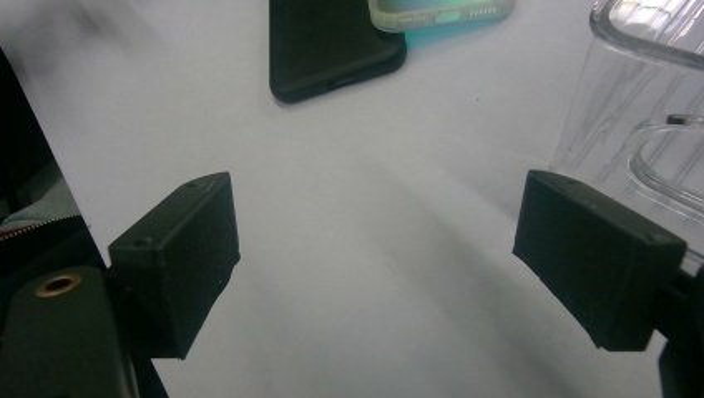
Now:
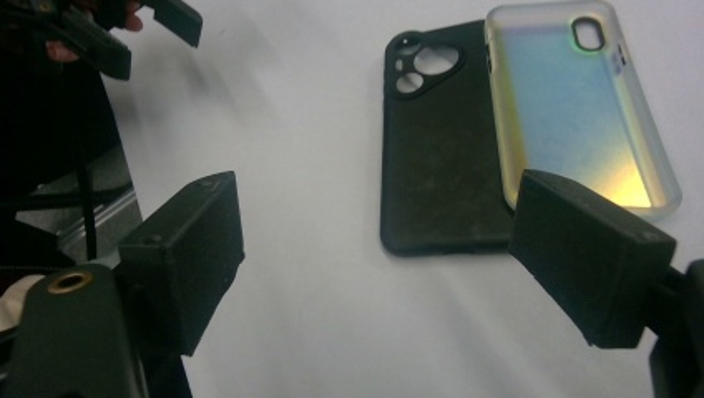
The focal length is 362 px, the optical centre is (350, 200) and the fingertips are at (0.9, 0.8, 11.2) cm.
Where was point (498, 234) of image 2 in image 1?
[370, 53]
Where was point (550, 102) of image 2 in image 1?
out of view
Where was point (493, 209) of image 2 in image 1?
[365, 35]
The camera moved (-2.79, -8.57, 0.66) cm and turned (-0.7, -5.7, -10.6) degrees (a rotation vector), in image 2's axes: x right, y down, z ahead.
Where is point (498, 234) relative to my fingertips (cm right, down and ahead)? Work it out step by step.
Same point in image 1: (370, 53)
Lens distortion: small
Without the rotation = (370, 53) rotated by (0.7, 5.7, 10.6) degrees = (434, 55)
Shift in y = 55 - 234 = -179 px
Pixels from centre = 55 - 200 = -145 px
Depth = (focal length · move down - pixels from centre · move ahead) / shift = (362 · (-8.57) - (-145) · 0.66) / (-179) = (-3102.34 - (-95.7)) / (-179) = -3006.64 / (-179) = 16.8 cm
Right of the camera = (x - centre x) · depth / focal length = (498 - 350) · 16.8 / 362 = 6.9 cm
Down from the camera = (y - centre y) · depth / focal length = (234 - 200) · 16.8 / 362 = 1.6 cm
From the fingertips = (right, down, depth) - fingertips = (6.9, 1.6, 16.8) - (0.9, 0.8, 11.2) = (6.0, 0.8, 5.6) cm
Between the fingers? no
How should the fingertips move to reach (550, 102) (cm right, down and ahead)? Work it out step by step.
Same point in image 1: out of view, so can't triangulate
Depth by eye ≈ 20.3 cm
Right of the camera = (x - centre x) · depth / focal length = (550 - 350) · 20.3 / 362 = 11.2 cm
Down from the camera = (y - centre y) · depth / focal length = (102 - 200) · 20.3 / 362 = -5.5 cm
From the fingertips = (right, down, depth) - fingertips = (11.2, -5.5, 20.3) - (0.9, 0.8, 11.2) = (10.3, -6.3, 9.1) cm
Between the fingers? no
